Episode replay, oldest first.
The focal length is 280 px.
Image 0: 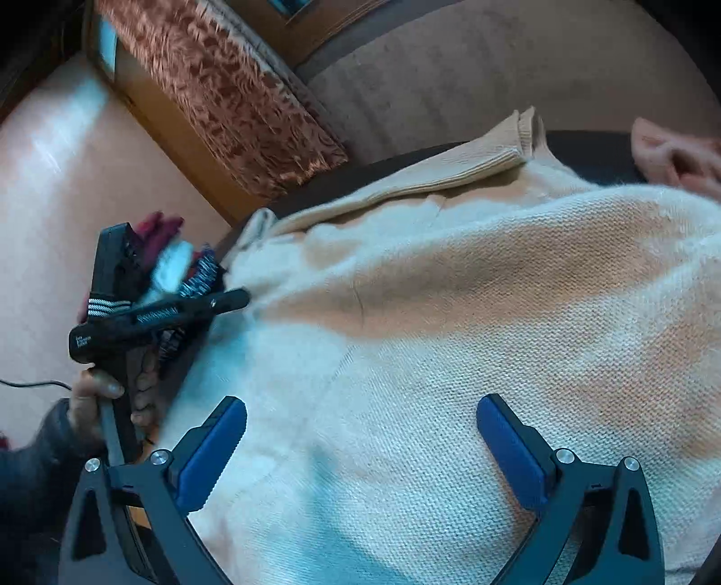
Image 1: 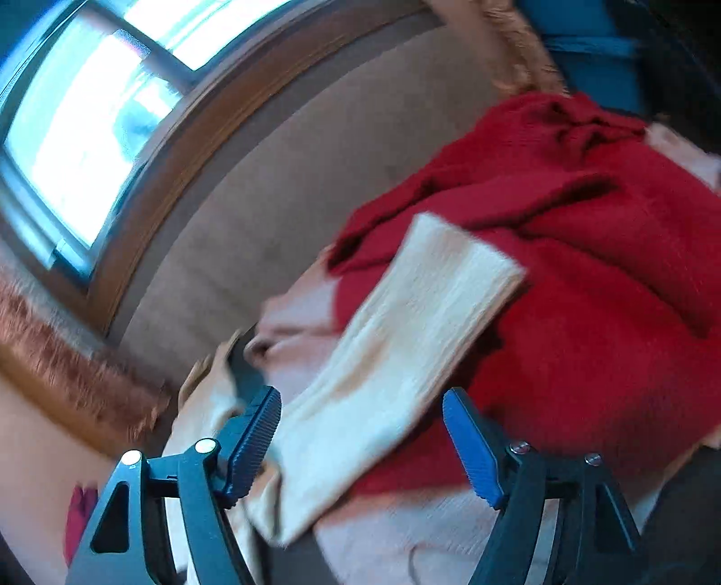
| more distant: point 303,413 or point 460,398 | point 303,413 |
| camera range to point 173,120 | 17 inches |
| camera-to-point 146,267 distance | 24 inches |
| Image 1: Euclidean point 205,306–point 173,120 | 21 inches |
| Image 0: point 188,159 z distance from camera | 52 inches |
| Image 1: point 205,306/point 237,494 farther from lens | point 205,306 |
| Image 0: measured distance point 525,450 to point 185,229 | 76 inches |
